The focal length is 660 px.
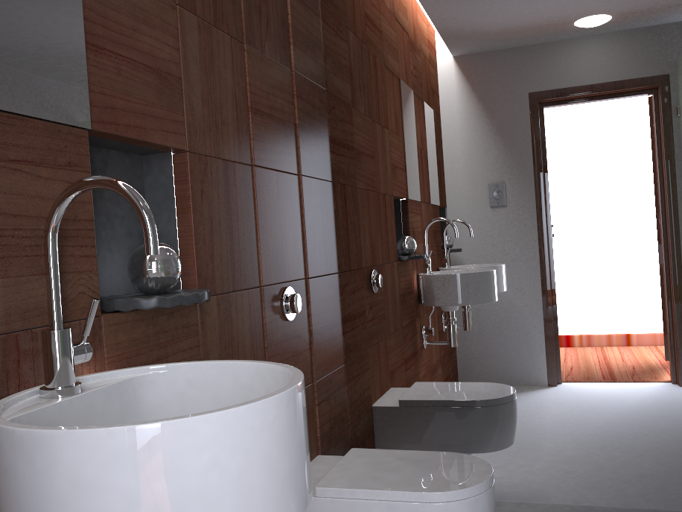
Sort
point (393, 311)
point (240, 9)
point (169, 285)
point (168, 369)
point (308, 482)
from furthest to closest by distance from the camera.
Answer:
point (393, 311), point (240, 9), point (169, 285), point (168, 369), point (308, 482)

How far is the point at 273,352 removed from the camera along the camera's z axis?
69.6 inches

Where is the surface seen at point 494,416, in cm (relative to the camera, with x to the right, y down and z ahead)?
(50, 52, 215)

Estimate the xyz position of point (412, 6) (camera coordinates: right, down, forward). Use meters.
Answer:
(0.24, -0.83, 2.19)

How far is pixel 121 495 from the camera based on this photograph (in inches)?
27.8

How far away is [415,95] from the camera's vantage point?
2199 millimetres

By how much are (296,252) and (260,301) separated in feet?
0.95

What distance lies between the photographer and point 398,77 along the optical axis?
221cm

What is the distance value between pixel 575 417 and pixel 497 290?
461 millimetres

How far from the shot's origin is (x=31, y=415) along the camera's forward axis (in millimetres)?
865

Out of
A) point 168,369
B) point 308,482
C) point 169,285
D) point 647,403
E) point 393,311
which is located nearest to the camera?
point 308,482

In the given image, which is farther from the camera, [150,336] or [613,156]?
[613,156]

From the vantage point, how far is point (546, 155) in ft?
6.81

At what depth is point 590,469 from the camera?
207 cm

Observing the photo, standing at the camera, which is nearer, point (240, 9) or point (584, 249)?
point (240, 9)

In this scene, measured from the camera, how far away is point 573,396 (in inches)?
81.7

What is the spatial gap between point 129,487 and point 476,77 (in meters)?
1.78

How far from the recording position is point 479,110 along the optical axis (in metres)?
2.14

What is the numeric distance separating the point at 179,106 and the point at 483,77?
1110mm

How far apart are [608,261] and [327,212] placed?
91cm

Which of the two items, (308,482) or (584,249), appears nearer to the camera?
(308,482)

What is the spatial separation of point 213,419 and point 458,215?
156 centimetres

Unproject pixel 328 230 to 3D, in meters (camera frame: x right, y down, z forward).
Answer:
(-0.04, -0.09, 2.23)
